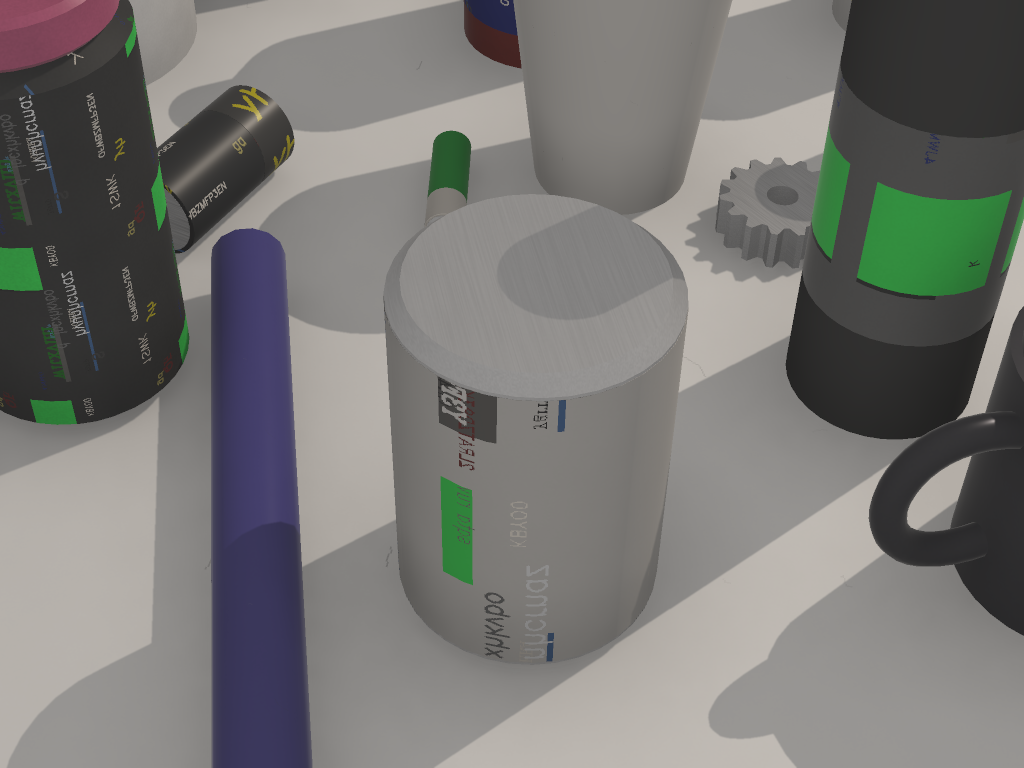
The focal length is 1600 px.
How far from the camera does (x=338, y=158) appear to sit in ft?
1.979

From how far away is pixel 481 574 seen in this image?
411 mm

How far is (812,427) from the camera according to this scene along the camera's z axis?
0.505m

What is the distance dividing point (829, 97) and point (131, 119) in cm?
30.4

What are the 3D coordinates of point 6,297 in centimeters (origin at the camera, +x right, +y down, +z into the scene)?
(-14.4, -2.5, 45.8)

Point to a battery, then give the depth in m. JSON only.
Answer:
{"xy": [221, 160], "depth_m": 0.555}

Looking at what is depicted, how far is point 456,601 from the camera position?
0.424 meters

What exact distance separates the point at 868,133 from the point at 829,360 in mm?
83

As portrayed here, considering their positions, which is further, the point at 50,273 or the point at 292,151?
the point at 292,151

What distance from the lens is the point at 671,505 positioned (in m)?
0.481

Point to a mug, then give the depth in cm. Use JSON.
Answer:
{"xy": [981, 501], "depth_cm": 44.2}

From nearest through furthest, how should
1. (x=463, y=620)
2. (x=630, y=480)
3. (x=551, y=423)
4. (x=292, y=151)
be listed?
(x=551, y=423)
(x=630, y=480)
(x=463, y=620)
(x=292, y=151)

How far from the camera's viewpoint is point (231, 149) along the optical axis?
559 millimetres

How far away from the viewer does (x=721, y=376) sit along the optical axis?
0.521 meters

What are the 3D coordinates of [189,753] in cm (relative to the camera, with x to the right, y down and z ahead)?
(-8.4, 9.6, 41.8)

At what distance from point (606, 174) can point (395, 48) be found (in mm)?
138

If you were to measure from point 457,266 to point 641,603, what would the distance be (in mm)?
115

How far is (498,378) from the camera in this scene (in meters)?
0.364

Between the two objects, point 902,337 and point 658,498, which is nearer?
point 658,498
